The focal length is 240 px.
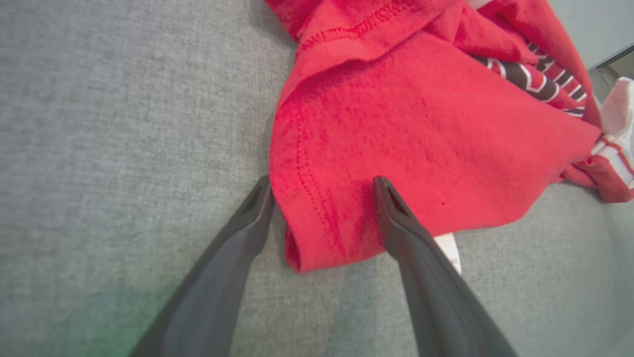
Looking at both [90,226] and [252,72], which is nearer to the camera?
[90,226]

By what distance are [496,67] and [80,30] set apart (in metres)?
0.184

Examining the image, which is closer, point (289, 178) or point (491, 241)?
point (289, 178)

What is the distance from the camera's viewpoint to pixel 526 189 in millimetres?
115

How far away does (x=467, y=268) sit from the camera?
11.4cm

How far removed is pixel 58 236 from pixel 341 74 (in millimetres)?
108

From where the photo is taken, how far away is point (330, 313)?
85mm

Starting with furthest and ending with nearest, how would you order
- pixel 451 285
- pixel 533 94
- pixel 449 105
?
pixel 533 94 → pixel 449 105 → pixel 451 285

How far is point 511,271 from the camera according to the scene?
12.7 cm

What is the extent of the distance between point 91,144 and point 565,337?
25.2 centimetres

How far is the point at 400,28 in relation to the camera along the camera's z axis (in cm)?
10.5

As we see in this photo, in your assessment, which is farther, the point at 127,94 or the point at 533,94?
the point at 533,94

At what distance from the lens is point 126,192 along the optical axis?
7.0 centimetres

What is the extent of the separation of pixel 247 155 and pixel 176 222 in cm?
3.1

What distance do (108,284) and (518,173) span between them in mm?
165

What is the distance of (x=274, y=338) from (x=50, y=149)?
86 mm

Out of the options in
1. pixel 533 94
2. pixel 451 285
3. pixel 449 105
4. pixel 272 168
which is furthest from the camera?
pixel 533 94

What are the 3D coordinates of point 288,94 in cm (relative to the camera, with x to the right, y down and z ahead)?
(-1.0, -2.9, 9.2)

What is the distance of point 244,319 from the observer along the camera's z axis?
0.074 m

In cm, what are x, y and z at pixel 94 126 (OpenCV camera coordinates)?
(-6.6, -1.3, 7.1)

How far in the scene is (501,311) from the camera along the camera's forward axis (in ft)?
0.384

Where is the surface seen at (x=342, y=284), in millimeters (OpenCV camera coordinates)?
(10, 42, 89)

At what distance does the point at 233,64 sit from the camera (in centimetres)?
9.5
